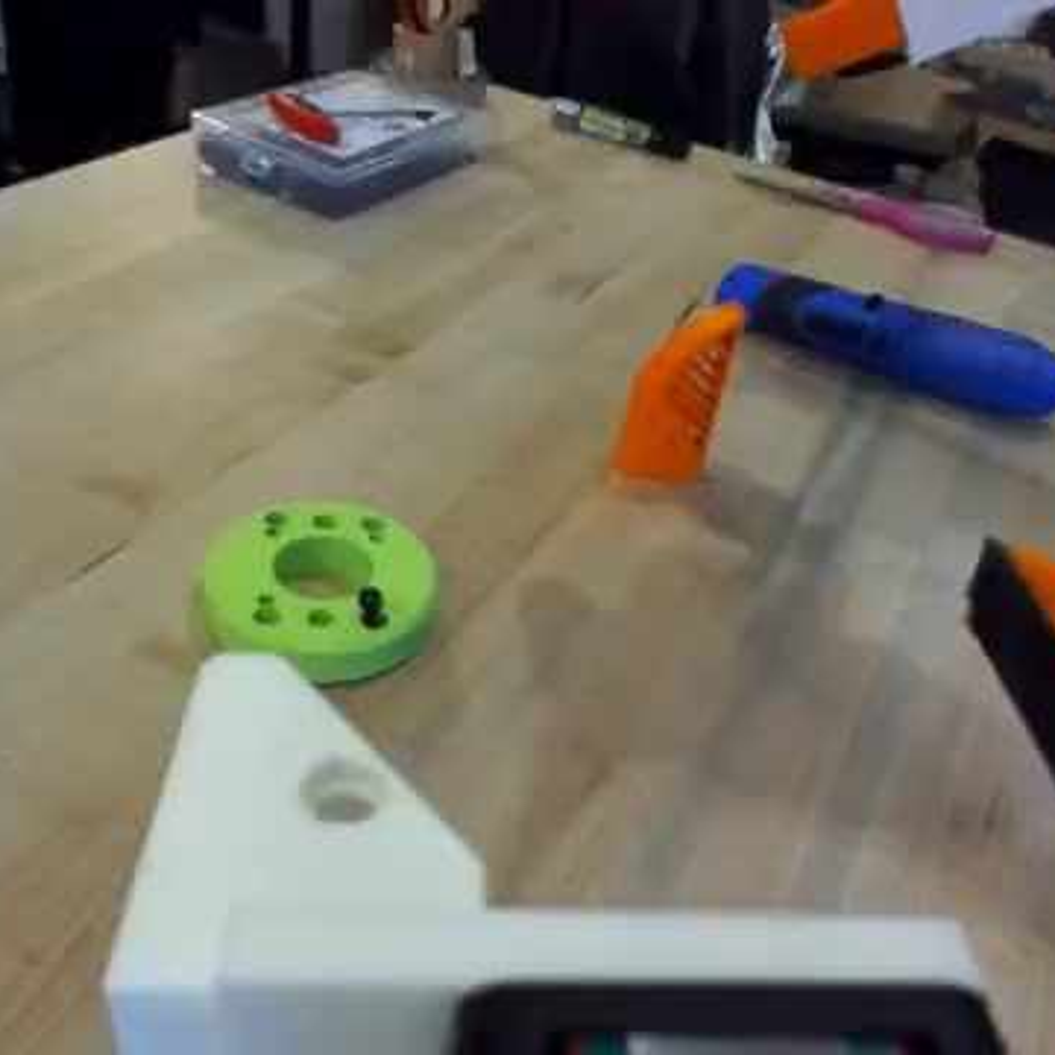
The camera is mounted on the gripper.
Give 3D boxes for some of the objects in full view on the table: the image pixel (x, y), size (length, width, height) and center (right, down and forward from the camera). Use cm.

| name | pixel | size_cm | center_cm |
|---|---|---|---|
| green plastic disc | [347, 593] | [8.4, 8.4, 2.7] | [-7.9, 2.4, 40.3] |

